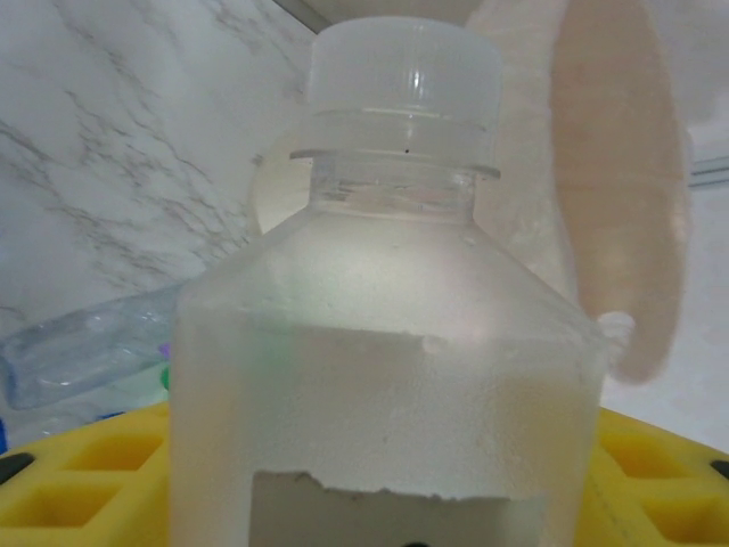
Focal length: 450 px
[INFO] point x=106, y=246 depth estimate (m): 0.340
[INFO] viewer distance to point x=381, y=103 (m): 0.067
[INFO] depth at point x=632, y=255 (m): 0.378
